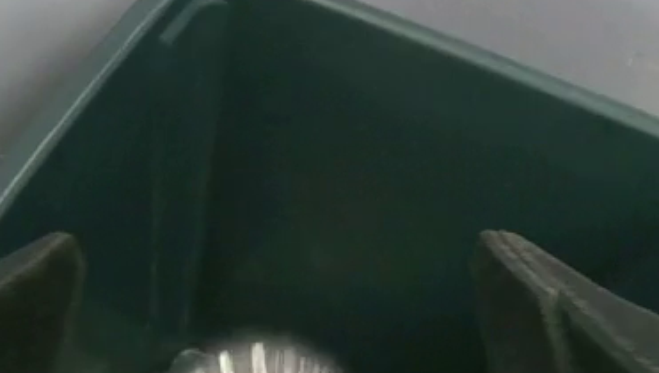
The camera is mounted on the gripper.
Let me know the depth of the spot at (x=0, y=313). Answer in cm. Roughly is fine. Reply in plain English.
Relative to the camera, the spot at (x=0, y=313) sits at a depth of 11 cm.
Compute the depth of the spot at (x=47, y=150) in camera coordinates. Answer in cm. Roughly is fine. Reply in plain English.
From the lens, the spot at (x=47, y=150) is about 25 cm away.
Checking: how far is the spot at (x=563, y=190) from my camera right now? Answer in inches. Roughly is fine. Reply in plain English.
Measured from the camera, the spot at (x=563, y=190) is 14 in away.
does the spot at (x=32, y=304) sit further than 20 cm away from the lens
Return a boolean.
False
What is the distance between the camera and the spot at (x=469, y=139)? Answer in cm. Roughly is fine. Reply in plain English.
In camera coordinates, the spot at (x=469, y=139) has a depth of 35 cm.
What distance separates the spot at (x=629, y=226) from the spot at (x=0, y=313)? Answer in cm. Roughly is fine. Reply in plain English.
From the spot at (x=629, y=226) to the spot at (x=0, y=313) it is 30 cm.
